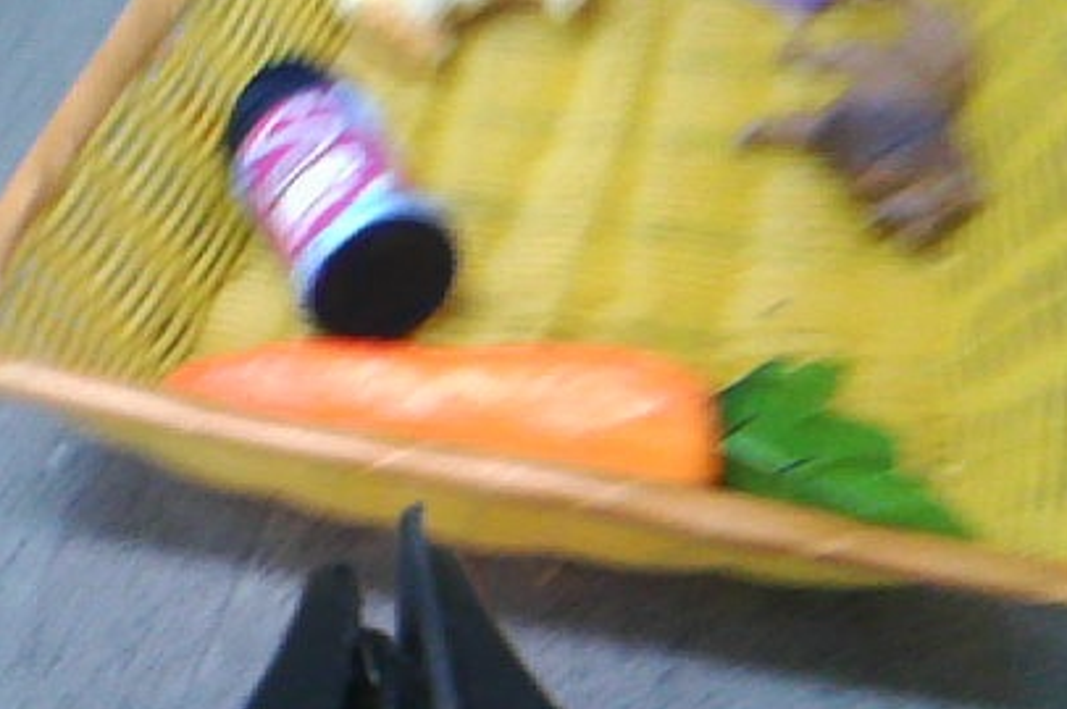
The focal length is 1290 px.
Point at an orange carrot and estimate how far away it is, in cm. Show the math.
Location: (611, 410)
Edge pixels: (251, 352), (718, 426)
Size in pixels = sqrt((718 - 251)^2 + (426 - 352)^2) = 473 px
Real size ≈ 11.8 cm
Depth = focal length * real size / size in pixels = 1290 * 11.8 / 473 = 32.2 cm
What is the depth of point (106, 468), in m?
0.350
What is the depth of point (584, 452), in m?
0.306
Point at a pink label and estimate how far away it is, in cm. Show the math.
Location: (311, 156)
Edge pixels: (253, 211), (369, 117)
Size in pixels = sqrt((369 - 253)^2 + (211 - 117)^2) = 149 px
Real size ≈ 4.3 cm
Depth = focal length * real size / size in pixels = 1290 * 4.3 / 149 = 37.2 cm
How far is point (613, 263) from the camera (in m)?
0.399
